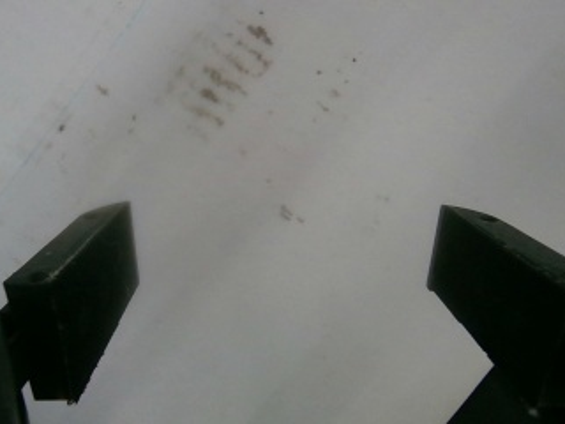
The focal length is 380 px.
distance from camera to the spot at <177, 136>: 21.5 centimetres.
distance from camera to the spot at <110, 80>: 20.9 centimetres.
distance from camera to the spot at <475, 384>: 24.9 centimetres.
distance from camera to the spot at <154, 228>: 21.6 centimetres.
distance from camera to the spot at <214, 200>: 22.0 centimetres.
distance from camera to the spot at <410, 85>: 23.2 centimetres.
